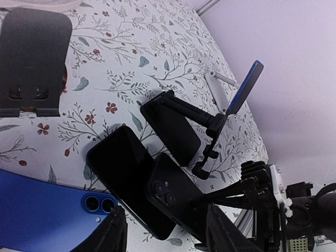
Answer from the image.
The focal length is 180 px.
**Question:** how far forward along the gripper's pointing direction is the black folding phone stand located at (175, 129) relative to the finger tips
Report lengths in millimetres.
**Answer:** about 191 millimetres

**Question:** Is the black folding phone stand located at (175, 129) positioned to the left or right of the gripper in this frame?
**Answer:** right

